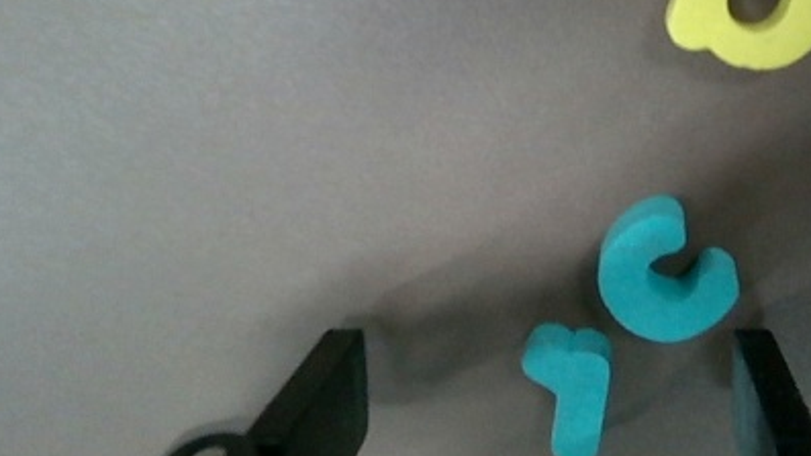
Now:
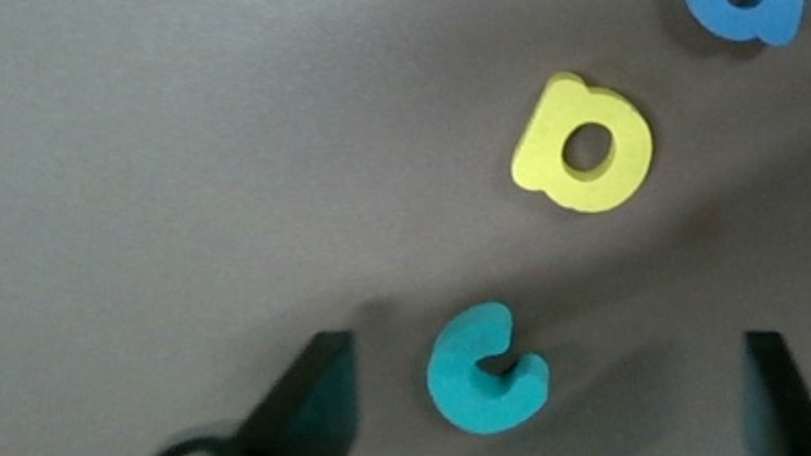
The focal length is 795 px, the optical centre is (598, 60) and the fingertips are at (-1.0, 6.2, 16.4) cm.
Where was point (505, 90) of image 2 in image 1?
out of view
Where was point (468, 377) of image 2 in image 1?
[643, 281]
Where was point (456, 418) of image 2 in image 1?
[635, 326]
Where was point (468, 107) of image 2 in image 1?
out of view
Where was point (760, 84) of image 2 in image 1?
out of view
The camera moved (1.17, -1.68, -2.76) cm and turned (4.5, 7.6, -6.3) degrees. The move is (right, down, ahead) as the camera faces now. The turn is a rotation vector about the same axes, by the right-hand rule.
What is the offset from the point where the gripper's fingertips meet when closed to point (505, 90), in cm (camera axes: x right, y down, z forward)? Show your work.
In image 1: out of view, so can't triangulate
Depth ≈ 16.4 cm
Right of the camera = (x - centre x) * depth / focal length = (505 - 598) * 16.4 / 795 = -1.9 cm
Down from the camera = (y - centre y) * depth / focal length = (90 - 60) * 16.4 / 795 = 0.6 cm
Offset = (right, down, depth) - fingertips = (-1.9, 0.6, 16.4) - (-1.0, 6.2, 16.4) = (-0.9, -5.6, 0.0) cm
Would closing now pinch that exact spot? no
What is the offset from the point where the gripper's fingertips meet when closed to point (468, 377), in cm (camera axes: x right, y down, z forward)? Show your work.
In image 1: (643, 281)
Lens distortion: small
With the camera's turn undone = (643, 281) rotated by (-4.5, -7.6, 6.3) degrees = (509, 349)
Parallax in x = 509 - 468 = 41 px
Pixels from centre = 509 - 598 = -89 px
Depth = (focal length * move right - pixels from centre * move ahead) / parallax = (795 * 1.17 - (-89) * (-2.76)) / 41 = (930.15 - 245.64) / 41 = 684.51 / 41 = 16.7 cm
Right of the camera = (x - centre x) * depth / focal length = (468 - 598) * 16.7 / 795 = -2.7 cm
Down from the camera = (y - centre y) * depth / focal length = (377 - 60) * 16.7 / 795 = 6.7 cm
Offset = (right, down, depth) - fingertips = (-2.7, 6.7, 16.7) - (-1.0, 6.2, 16.4) = (-1.7, 0.5, 0.3) cm
Would closing now pinch that exact spot? yes
